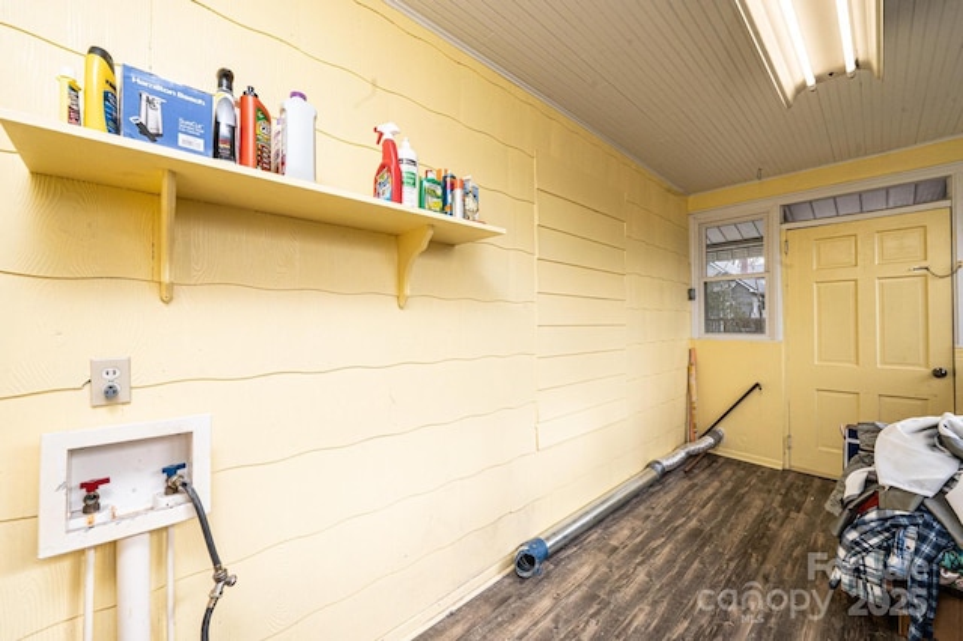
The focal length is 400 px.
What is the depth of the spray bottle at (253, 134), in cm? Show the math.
Endpoints: (253, 87), (253, 168)
True span ≈ 20.7 cm
Span in the image = 168 - 87 = 81 px
Distance = focal length · true span / span in the image = 400 · 20.7 / 81 = 102.2 cm
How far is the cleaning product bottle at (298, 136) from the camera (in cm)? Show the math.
Endpoints: (297, 91), (295, 179)
True span ≈ 24.6 cm
Span in the image = √((297 - 295)² + (179 - 91)²) = 88 px
Distance = focal length · true span / span in the image = 400 · 24.6 / 88 = 111.8 cm
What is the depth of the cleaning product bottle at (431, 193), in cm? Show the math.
Endpoints: (431, 168), (431, 211)
True span ≈ 15.2 cm
Span in the image = 211 - 168 = 43 px
Distance = focal length · true span / span in the image = 400 · 15.2 / 43 = 141.4 cm
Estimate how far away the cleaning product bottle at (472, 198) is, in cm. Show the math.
Endpoints: (471, 177), (472, 221)
True span ≈ 17.3 cm
Span in the image = √((472 - 471)² + (221 - 177)²) = 44 px
Distance = focal length · true span / span in the image = 400 · 17.3 / 44 = 157.3 cm
